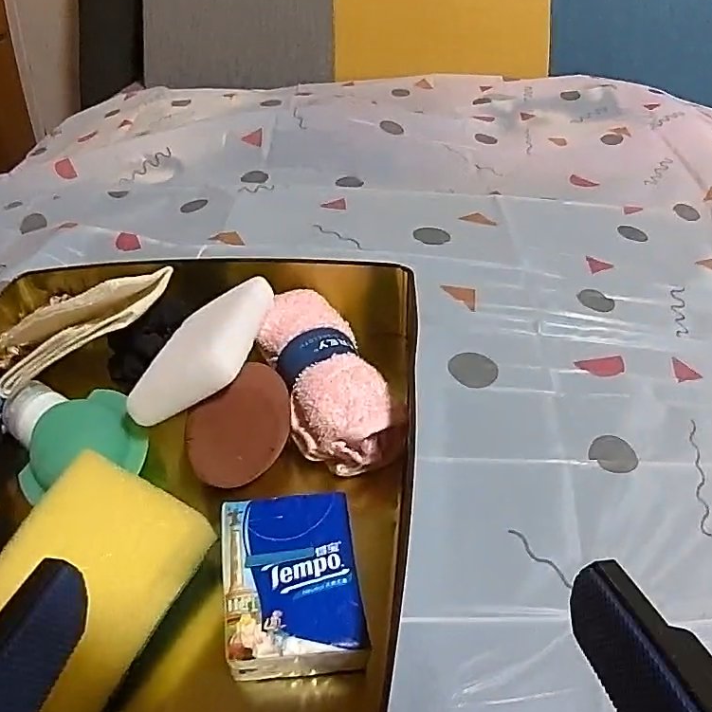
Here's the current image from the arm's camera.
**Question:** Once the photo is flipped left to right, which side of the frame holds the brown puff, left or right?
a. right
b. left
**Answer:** a

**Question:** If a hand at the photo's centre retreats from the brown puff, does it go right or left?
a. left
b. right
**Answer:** b

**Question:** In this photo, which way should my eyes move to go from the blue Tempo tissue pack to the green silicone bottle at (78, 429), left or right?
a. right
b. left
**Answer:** b

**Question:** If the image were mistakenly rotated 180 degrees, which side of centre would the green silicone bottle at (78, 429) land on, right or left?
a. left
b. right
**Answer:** b

